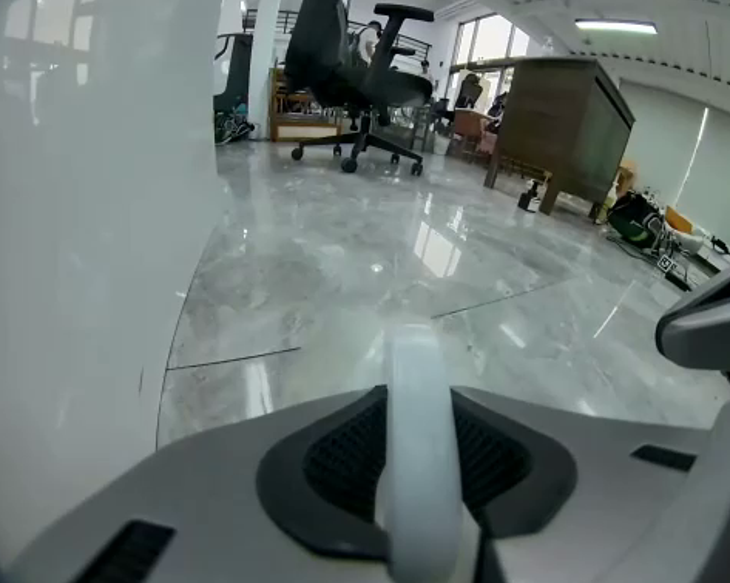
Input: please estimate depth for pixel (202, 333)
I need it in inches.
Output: 9 inches
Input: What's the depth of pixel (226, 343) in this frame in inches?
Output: 9 inches
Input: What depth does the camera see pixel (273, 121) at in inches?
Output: 77 inches
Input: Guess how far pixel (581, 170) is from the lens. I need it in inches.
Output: 29 inches
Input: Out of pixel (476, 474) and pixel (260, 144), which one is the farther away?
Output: Pixel (260, 144)
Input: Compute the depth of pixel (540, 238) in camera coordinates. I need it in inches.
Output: 22 inches
